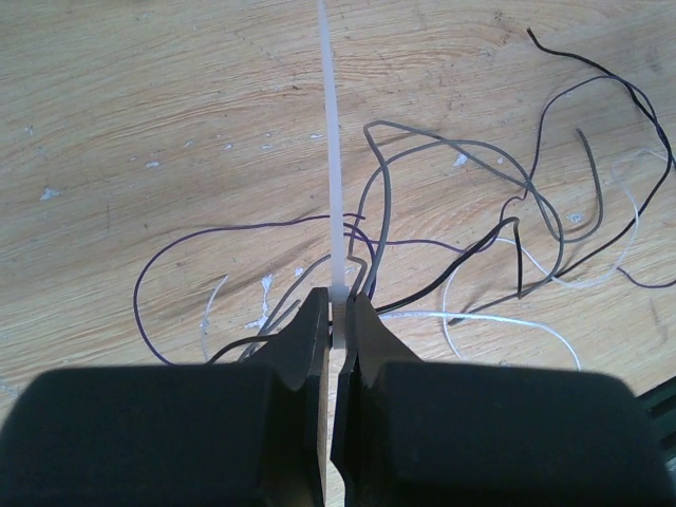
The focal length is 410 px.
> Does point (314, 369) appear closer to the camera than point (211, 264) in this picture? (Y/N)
Y
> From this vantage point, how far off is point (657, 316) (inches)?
Close to 14.5 in.
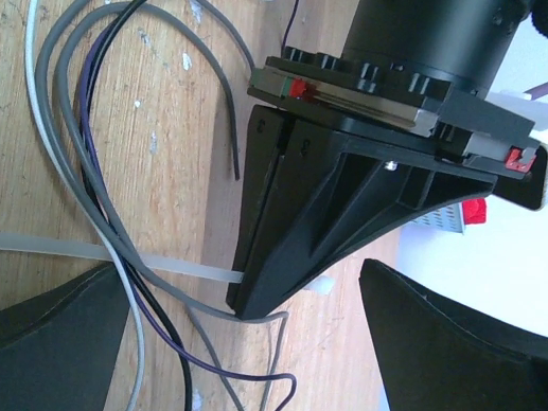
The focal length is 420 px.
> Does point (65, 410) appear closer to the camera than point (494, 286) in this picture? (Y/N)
Y
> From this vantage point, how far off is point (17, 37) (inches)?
Close to 4.5 in.
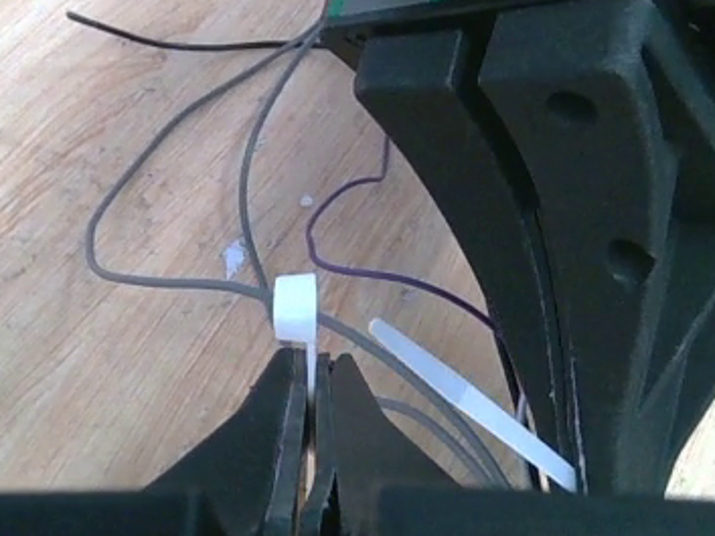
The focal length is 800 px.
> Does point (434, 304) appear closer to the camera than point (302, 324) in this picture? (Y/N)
N
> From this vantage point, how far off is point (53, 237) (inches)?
Close to 11.3 in.
